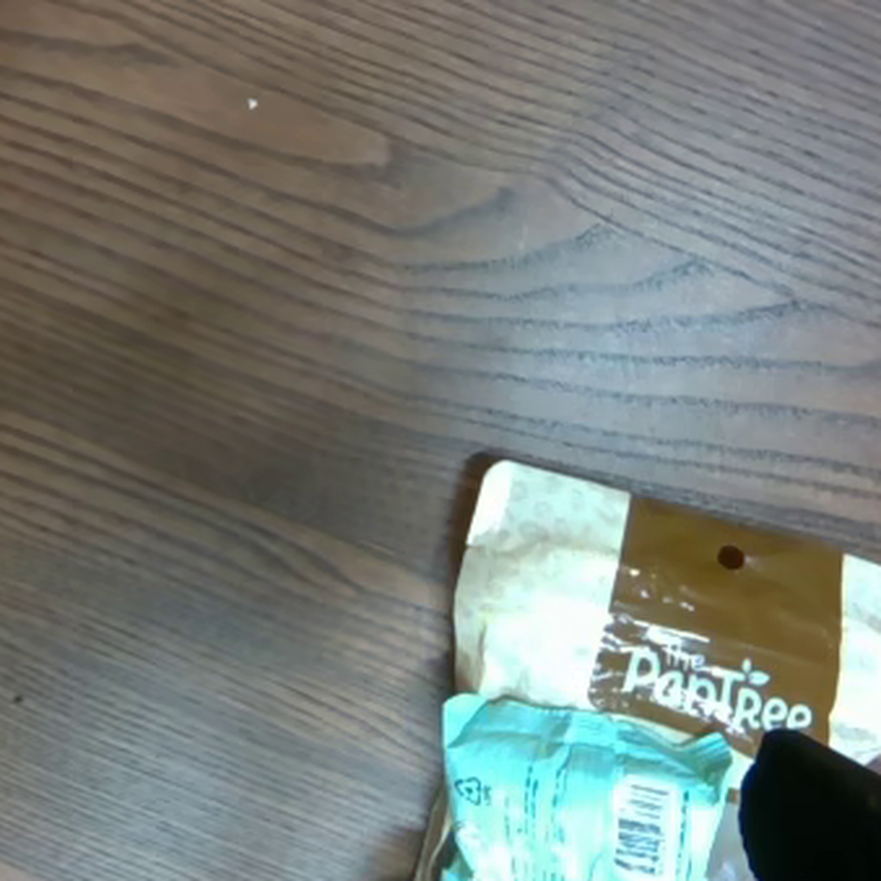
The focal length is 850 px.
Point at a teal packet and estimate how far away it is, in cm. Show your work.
Location: (586, 801)
Opposite edges: (452, 814), (719, 824)
Apparent span = sqrt((719 - 452)**2 + (824 - 814)**2) = 267 px
True span ~ 7.4 cm
Distance from the camera = focal length * true span / apparent span = 850 * 7.4 / 267 = 23.6 cm
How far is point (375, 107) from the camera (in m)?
0.254
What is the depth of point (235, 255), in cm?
26.4
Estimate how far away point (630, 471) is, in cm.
26.7
